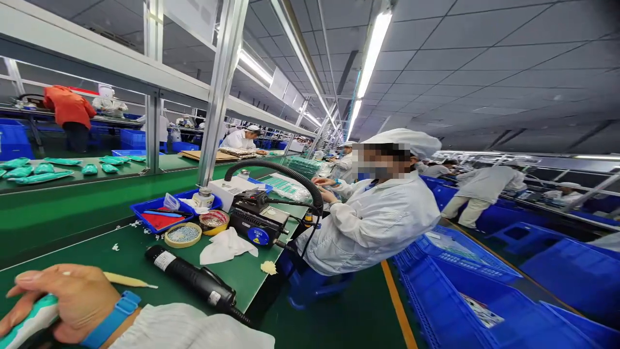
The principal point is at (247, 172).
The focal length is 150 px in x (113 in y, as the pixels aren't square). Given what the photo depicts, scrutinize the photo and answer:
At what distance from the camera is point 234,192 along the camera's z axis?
52.1cm

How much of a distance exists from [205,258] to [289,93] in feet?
6.179

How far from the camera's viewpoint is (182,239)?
373 millimetres

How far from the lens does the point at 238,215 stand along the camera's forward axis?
43.2cm

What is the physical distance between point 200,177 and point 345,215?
2.132ft

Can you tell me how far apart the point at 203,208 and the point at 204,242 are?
0.116 metres

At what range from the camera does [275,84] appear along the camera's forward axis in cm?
128.1

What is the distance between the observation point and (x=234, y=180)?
60.8cm

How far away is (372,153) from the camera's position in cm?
104.3

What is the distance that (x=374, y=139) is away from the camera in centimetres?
58.8

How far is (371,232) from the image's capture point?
57.0 centimetres

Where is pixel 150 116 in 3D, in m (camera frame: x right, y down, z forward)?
(-0.388, -0.298, 0.612)

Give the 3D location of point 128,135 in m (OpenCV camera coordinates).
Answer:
(-2.257, -0.926, 2.883)

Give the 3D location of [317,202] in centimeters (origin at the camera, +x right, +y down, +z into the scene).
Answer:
(20.3, 11.6, 44.7)

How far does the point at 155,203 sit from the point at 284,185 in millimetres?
634

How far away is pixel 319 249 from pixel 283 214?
55.1cm

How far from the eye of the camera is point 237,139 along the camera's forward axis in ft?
6.214
